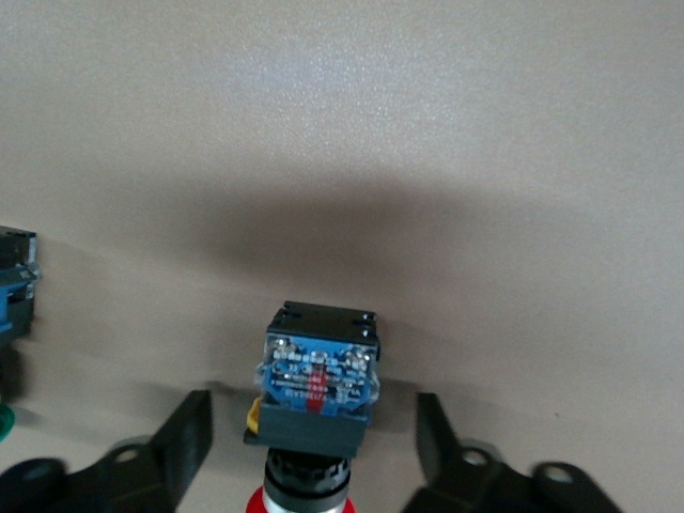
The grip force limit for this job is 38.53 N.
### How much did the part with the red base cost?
Can't tell from the photo.

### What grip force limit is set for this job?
38.53 N

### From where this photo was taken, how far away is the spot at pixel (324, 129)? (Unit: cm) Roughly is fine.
13 cm

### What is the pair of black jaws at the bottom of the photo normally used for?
They are used to grasp and hold objects.

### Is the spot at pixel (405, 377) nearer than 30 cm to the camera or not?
yes

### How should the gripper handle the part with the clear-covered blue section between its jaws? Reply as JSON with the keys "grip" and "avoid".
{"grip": "close gently and evenly on the sides of the solid body", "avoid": "squeezing hard on the clear cover"}

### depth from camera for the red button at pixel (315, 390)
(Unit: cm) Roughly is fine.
12 cm

